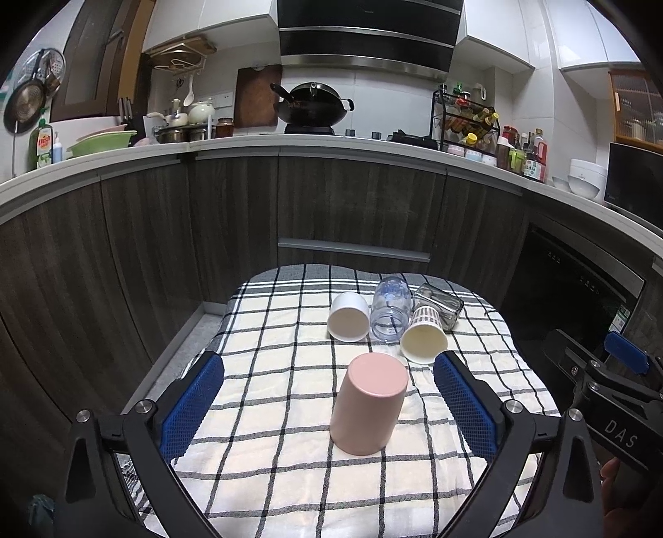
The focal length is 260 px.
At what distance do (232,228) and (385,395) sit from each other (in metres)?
0.92

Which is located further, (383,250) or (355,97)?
(355,97)

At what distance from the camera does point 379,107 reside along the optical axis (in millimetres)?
1140

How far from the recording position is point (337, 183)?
83.7 cm

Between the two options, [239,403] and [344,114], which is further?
[344,114]

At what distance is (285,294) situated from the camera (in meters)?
0.53

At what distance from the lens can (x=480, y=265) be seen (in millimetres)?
932

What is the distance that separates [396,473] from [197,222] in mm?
1064

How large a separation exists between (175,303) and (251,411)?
32.28 inches

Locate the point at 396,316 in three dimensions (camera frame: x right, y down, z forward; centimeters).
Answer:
(11.0, 5.7, 39.8)

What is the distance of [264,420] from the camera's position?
0.27 metres

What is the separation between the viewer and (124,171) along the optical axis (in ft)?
1.64

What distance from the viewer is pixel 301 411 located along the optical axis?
28.7 cm

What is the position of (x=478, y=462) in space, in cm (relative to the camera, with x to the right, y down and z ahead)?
(18.3, 22.1, 21.1)

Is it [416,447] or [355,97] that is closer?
[416,447]

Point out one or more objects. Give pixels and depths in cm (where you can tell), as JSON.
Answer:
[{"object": "clear plastic cup", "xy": [390, 308]}, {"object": "checked cloth", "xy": [265, 356], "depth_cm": 36.4}, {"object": "white cup", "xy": [349, 317], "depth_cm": 39.3}, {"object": "pink cup", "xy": [369, 404], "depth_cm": 20.0}, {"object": "glass jar", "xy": [439, 304]}, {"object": "patterned paper cup", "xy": [425, 335], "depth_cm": 35.9}]

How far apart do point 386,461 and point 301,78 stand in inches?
62.58

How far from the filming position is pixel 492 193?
780 millimetres
